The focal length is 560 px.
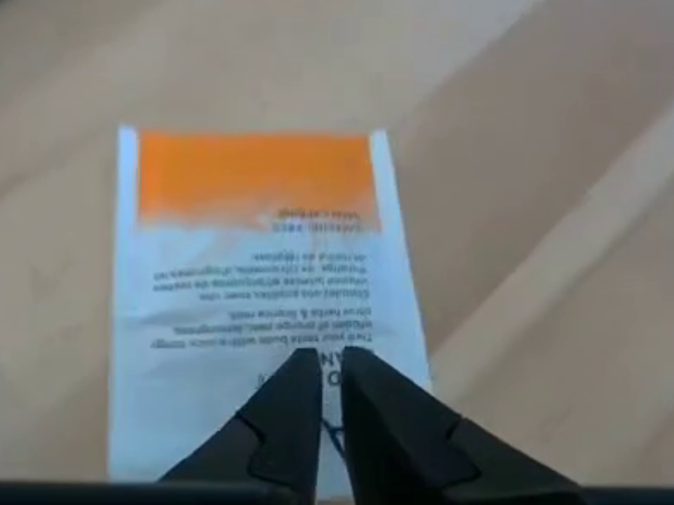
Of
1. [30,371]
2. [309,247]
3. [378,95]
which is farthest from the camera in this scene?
[378,95]

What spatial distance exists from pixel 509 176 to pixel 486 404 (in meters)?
0.06

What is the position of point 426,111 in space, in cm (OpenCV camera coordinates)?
(2.3, -3.7, 15.2)

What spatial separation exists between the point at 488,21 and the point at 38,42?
12.4 centimetres

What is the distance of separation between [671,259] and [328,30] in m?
0.11

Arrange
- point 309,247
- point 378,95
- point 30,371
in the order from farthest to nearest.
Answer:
point 378,95 → point 309,247 → point 30,371

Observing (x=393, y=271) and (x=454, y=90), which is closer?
(x=393, y=271)

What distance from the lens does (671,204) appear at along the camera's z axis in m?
0.15

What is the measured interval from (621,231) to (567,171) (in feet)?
0.07

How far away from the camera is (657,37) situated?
0.17 meters

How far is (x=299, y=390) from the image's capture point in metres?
0.08

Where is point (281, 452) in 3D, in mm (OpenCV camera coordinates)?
(-6, 23, 63)

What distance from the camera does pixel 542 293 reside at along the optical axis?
0.449 ft

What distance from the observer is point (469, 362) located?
127 mm

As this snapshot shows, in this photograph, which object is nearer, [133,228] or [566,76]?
[133,228]

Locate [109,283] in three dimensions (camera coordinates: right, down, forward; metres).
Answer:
(-0.051, 0.007, 0.120)

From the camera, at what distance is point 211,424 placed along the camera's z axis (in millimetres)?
112

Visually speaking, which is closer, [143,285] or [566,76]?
[143,285]

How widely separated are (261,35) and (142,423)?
0.346 feet

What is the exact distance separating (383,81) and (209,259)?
0.07 metres

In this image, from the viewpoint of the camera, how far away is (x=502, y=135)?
15.3cm

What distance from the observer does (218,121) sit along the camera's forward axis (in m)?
0.14

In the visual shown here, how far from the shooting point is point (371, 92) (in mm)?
151
